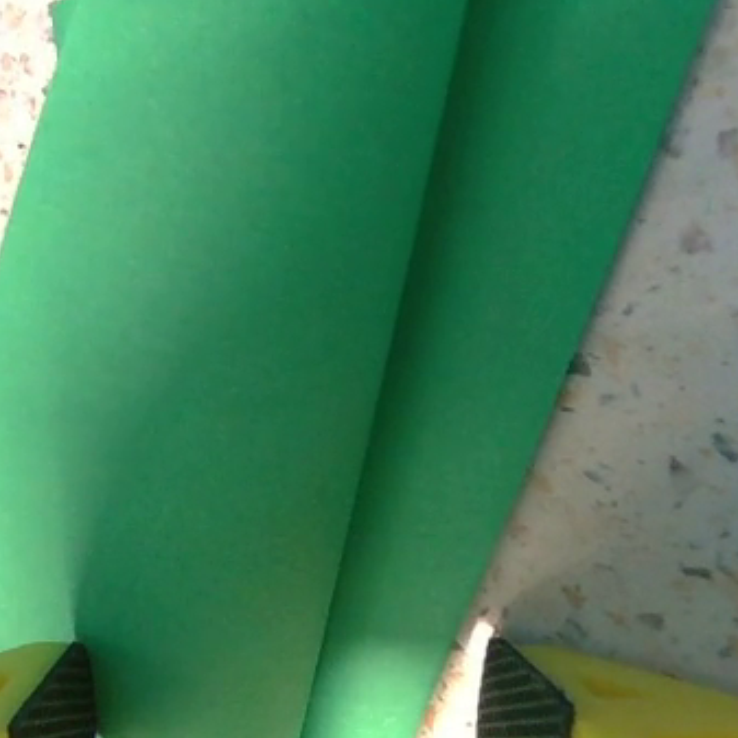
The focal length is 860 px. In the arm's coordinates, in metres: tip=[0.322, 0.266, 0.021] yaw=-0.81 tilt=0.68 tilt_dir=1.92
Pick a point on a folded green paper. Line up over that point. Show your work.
Folded green paper: pixel (277, 316)
Going straight down, the gripper lands at: (319, 664)
Gap right in the image ≈ 0.000 m
Gap up in the image ≈ 0.040 m
Image right, in the arm's axes = (cos(yaw), sin(yaw)) = (cos(-0.81), sin(-0.81)) = (0.689, -0.724)
Image up, in the arm's axes = (-sin(yaw), cos(yaw)) = (0.724, 0.689)
Move = gap right × image right + gap up × image up = 0.000 × (0.689, -0.724) + 0.040 × (0.724, 0.689) = (0.029, 0.028) m
Goal = tip + move = (0.322, 0.266) + (0.029, 0.028) = (0.351, 0.294) m
Length of the move = √(0.029² + 0.028²) = 0.040 m
Lined up already (within 0.02 m)? 0.040 ≥ 0.02, so no
